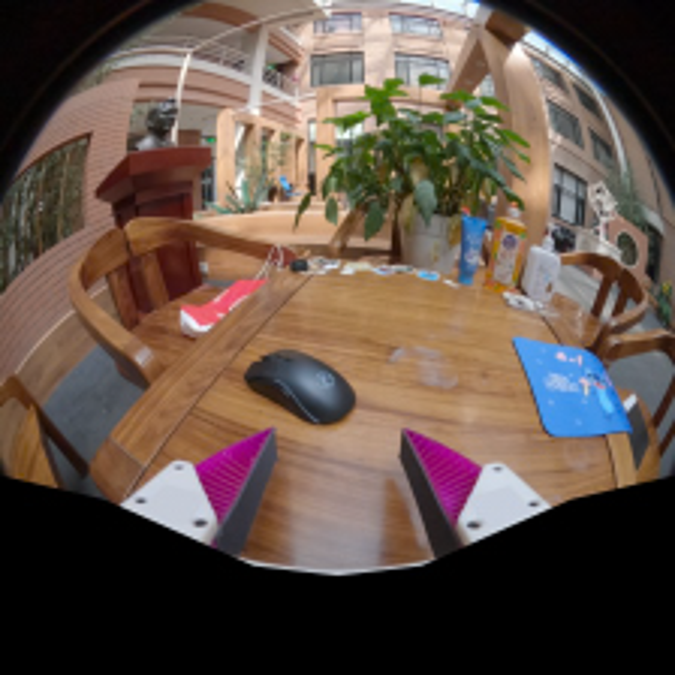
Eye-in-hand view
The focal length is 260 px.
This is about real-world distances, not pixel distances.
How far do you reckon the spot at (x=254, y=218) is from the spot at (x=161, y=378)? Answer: Roughly 2102 mm
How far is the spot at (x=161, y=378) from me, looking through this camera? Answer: Roughly 281 mm
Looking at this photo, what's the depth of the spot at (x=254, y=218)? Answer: Roughly 2025 mm
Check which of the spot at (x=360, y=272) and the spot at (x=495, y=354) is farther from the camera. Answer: The spot at (x=360, y=272)
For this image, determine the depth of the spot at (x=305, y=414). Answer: Roughly 239 mm
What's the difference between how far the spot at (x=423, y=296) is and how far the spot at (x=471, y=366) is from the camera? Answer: Roughly 173 mm
